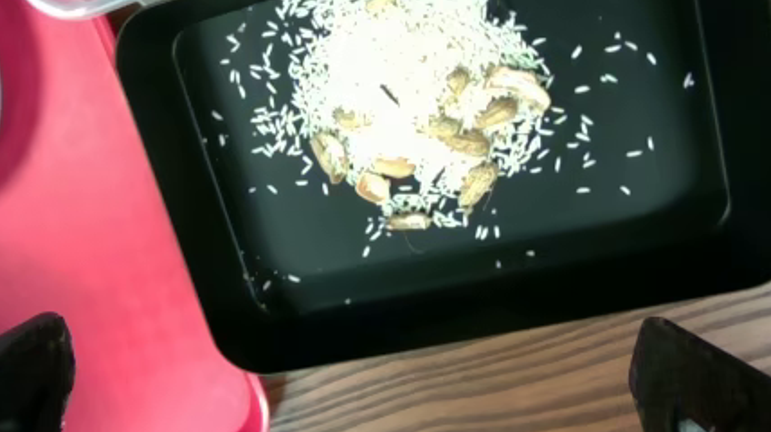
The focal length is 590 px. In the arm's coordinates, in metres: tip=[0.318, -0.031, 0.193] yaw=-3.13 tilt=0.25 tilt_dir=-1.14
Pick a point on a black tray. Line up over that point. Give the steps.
Black tray: at (602, 251)
Where the gripper would land: (395, 124)
Gap right in the picture: about 0.104 m
Gap up in the picture: about -0.061 m
Picture right, in the arm's axes = (cos(yaw), sin(yaw)) = (cos(-3.13), sin(-3.13)) = (-1.000, -0.012)
Picture up, in the arm's axes = (-sin(yaw), cos(yaw)) = (0.012, -1.000)
Move = gap right * picture right + gap up * picture up = 0.104 * (-1.000, -0.012) + (-0.061) * (0.012, -1.000) = (-0.105, 0.060) m
Target = tip + move = (0.318, -0.031) + (-0.105, 0.060) = (0.213, 0.029) m
Length of the move = sqrt((-0.105)^2 + 0.060^2) = 0.121 m
Already lined up (within 0.02 m)? 0.121 >= 0.02, so no
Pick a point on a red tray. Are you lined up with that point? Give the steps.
Red tray: at (54, 242)
Where the gripper would land: (395, 124)
Gap right in the picture: about -0.192 m
Gap up in the picture: about -0.075 m
Picture right, in the arm's axes = (cos(yaw), sin(yaw)) = (cos(-3.13), sin(-3.13)) = (-1.000, -0.012)
Picture up, in the arm's axes = (-sin(yaw), cos(yaw)) = (0.012, -1.000)
Move = gap right * picture right + gap up * picture up = -0.192 * (-1.000, -0.012) + (-0.075) * (0.012, -1.000) = (0.191, 0.077) m
Target = tip + move = (0.318, -0.031) + (0.191, 0.077) = (0.509, 0.046) m
Length of the move = sqrt(0.191^2 + 0.077^2) = 0.206 m
Lined up (within 0.02 m)? 0.206 >= 0.02, so no
